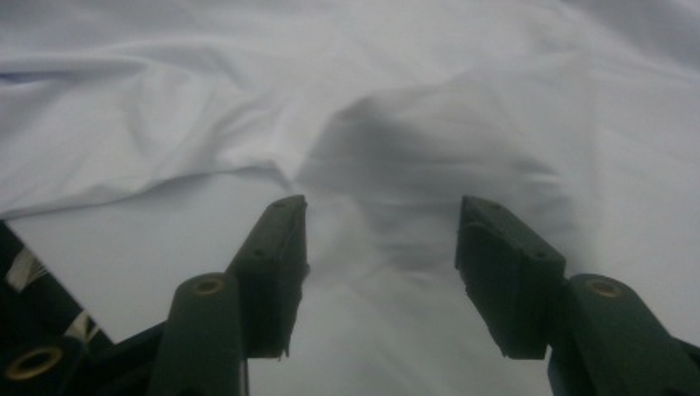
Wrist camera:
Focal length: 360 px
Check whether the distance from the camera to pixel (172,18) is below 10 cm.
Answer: No
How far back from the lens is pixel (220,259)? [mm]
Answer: 156 mm
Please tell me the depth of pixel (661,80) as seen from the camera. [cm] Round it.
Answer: 18 cm
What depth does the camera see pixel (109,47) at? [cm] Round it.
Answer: 20 cm
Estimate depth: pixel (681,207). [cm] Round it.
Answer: 16 cm
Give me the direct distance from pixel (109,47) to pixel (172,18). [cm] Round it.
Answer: 4 cm
